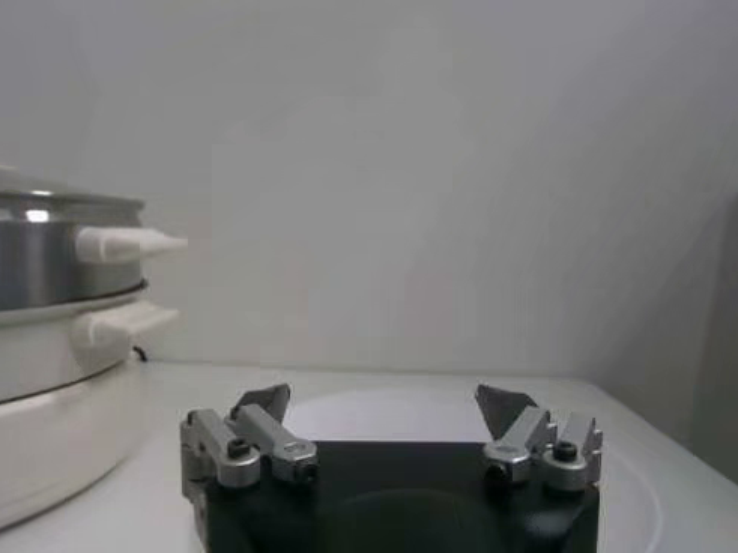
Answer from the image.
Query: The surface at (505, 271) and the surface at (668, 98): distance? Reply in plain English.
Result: Between the surface at (505, 271) and the surface at (668, 98), the distance is 32.3 centimetres.
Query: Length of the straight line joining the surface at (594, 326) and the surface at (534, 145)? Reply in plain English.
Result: The surface at (594, 326) and the surface at (534, 145) are 27.9 centimetres apart.
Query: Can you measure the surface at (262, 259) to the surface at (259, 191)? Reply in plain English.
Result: The surface at (259, 191) lies at a distance from the surface at (262, 259) of about 9.5 centimetres.
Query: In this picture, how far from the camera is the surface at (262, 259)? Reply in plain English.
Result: The camera sees the surface at (262, 259) at a depth of 69.7 centimetres.
